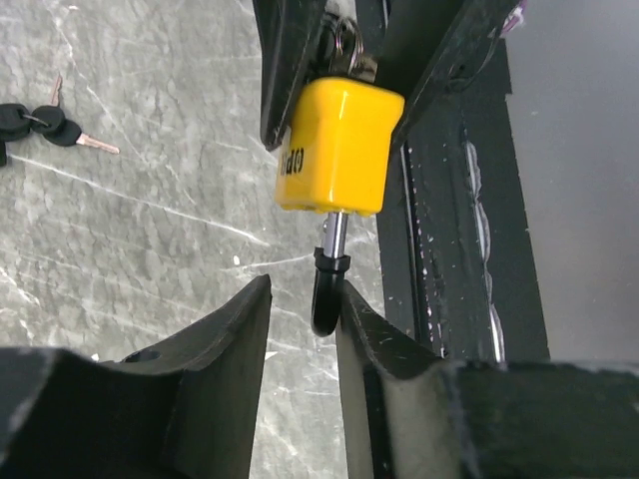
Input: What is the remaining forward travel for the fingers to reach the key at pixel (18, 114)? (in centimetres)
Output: 20.4 centimetres
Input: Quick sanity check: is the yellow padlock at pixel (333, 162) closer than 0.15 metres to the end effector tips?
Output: yes
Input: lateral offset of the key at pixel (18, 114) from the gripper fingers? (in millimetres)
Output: left: 248 millimetres
